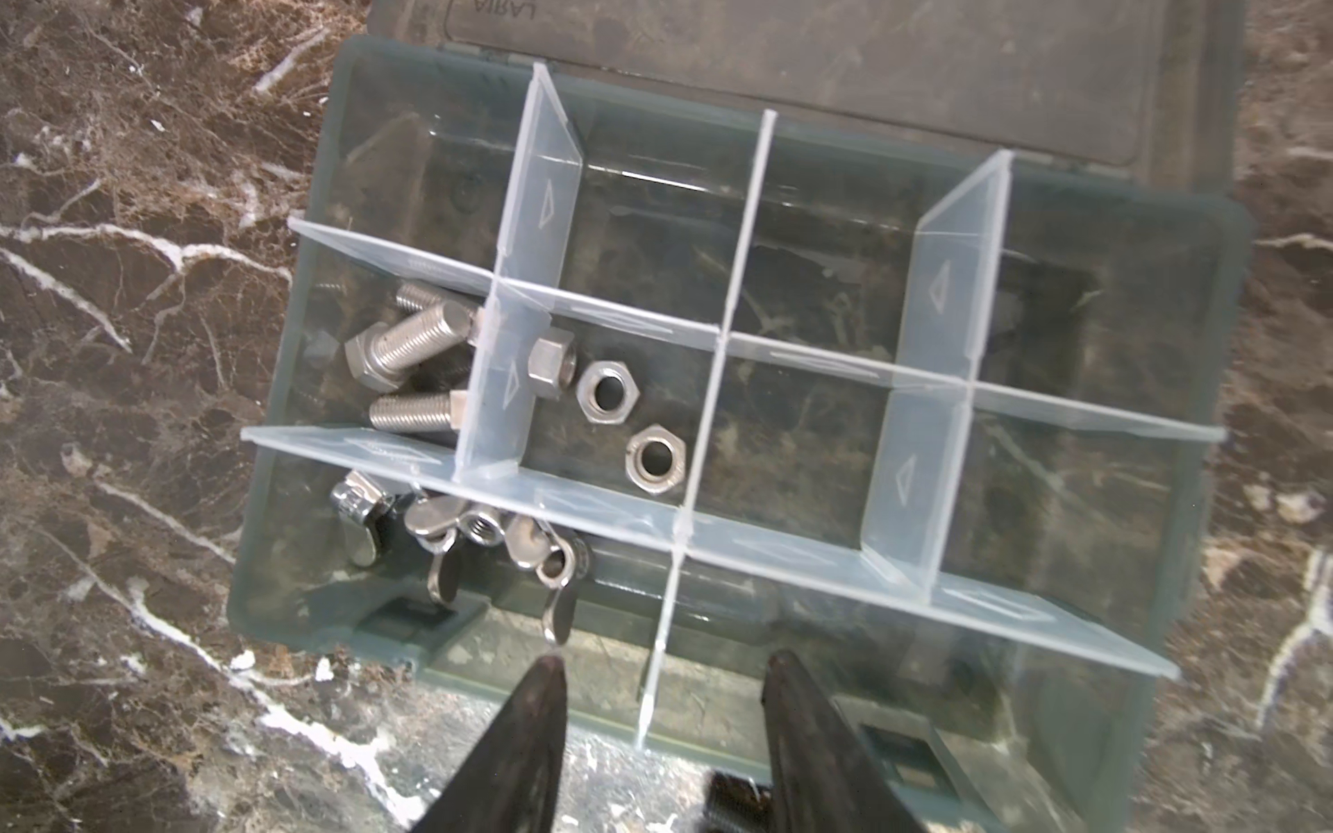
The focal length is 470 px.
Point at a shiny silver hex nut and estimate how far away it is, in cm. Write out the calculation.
Pixel: (552, 359)
Endpoints: (542, 397), (561, 329)
Size in the image = √((561 − 542)² + (397 − 329)²) = 71 px
Physical size ≈ 2.6 cm
Distance = focal length × physical size ÷ size in the image = 470 × 2.6 ÷ 71 = 17.2 cm
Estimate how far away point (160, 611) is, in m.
0.22
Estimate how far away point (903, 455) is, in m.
0.17
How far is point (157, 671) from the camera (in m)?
0.22
